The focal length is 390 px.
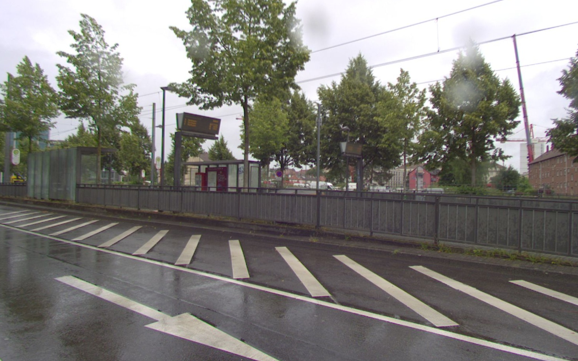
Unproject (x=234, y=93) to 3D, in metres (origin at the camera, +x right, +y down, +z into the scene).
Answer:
(-1.46, -2.29, 10.64)

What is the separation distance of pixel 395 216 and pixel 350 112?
87.4 feet

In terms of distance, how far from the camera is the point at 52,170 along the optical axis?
2112 cm

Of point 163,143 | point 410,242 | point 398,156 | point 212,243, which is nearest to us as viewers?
point 410,242

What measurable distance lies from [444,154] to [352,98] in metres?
8.71

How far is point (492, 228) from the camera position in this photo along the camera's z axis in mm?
6911

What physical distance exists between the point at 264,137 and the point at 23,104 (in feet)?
51.0

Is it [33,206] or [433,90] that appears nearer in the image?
[33,206]

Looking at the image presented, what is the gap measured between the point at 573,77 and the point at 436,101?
28.2ft

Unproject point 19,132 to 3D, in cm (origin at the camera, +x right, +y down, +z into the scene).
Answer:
(-1698, -297, 2487)

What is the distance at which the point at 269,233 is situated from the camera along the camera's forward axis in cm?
1022

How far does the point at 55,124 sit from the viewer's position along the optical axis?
25029 mm

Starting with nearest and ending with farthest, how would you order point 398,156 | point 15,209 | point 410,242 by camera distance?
point 410,242 → point 15,209 → point 398,156

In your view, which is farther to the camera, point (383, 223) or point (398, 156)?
point (398, 156)

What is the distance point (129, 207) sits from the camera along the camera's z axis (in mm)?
15328

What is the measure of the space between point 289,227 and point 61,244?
219 inches

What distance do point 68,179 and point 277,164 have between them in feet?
93.0

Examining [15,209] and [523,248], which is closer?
[523,248]

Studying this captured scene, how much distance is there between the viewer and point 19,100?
2516 centimetres

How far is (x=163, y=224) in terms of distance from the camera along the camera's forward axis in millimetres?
12784

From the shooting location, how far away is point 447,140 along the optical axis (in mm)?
30045

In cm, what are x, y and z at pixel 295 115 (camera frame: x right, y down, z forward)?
(68, -659, 4070)

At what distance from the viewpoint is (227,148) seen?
161ft
